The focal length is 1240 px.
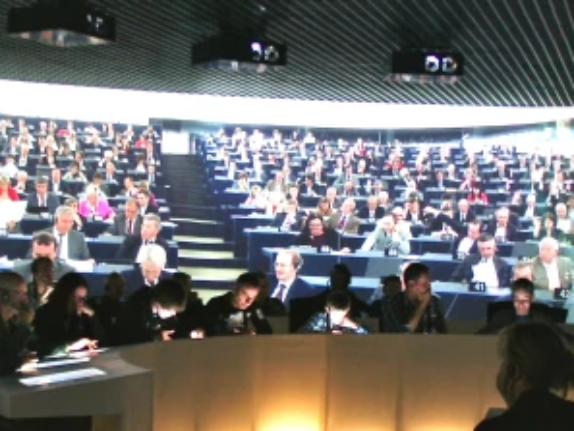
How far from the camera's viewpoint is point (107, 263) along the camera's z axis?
47.1ft

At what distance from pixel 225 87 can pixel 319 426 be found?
6.93 meters

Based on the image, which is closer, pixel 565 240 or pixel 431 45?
pixel 431 45

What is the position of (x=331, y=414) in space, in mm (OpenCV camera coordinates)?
(312, 1396, 8629)

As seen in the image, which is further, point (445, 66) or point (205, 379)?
point (445, 66)

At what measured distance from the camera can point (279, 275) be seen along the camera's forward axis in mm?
15006

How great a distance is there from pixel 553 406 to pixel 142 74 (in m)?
10.7

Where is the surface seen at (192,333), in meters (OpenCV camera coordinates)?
(-0.64, 0.80, 8.38)

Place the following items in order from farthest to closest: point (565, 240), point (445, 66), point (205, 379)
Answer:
point (565, 240), point (445, 66), point (205, 379)

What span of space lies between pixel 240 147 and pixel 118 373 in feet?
32.7

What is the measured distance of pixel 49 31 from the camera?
29.6ft

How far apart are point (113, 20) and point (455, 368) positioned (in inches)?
146

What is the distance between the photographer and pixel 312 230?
15.4 metres

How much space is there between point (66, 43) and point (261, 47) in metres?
1.81

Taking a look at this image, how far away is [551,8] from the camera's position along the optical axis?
9791 mm

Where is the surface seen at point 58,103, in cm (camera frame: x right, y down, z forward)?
(-266, -131, 1450)

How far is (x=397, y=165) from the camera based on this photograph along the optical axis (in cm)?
1585

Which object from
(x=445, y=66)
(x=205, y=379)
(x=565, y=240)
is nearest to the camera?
(x=205, y=379)

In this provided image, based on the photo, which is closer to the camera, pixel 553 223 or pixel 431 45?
pixel 431 45

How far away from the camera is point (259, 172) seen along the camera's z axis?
15655mm

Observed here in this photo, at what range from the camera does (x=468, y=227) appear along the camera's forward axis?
50.6 feet

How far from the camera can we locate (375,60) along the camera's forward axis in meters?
12.3

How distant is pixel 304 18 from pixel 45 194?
5.04 m
